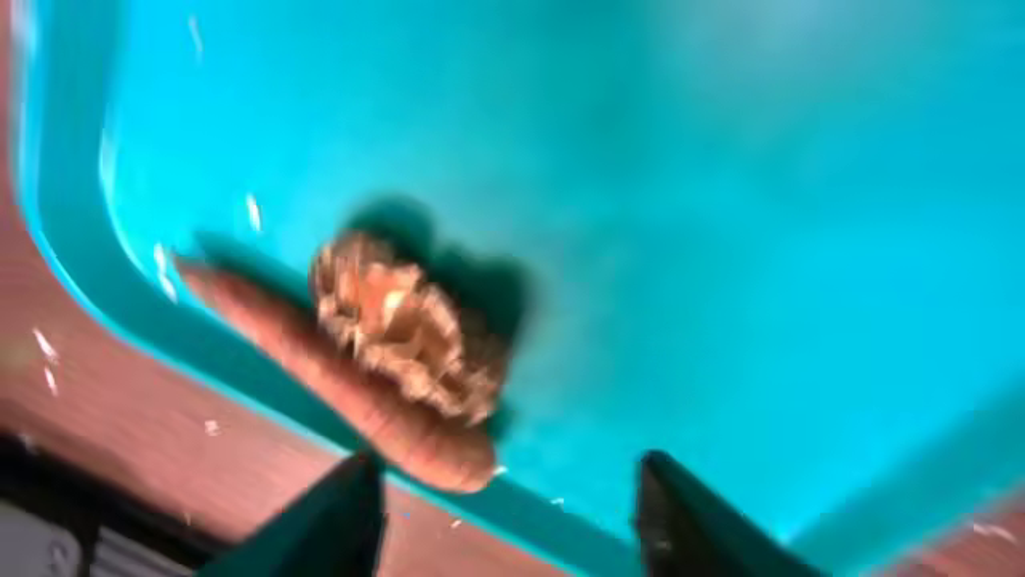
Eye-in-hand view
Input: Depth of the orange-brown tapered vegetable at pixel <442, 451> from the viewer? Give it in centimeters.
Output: 16.4 centimeters
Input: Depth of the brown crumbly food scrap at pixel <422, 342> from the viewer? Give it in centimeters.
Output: 14.7 centimeters
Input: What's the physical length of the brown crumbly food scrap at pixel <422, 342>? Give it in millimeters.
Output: 67 millimeters
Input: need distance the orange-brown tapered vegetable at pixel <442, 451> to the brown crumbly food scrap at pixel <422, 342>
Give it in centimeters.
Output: 4.0 centimeters
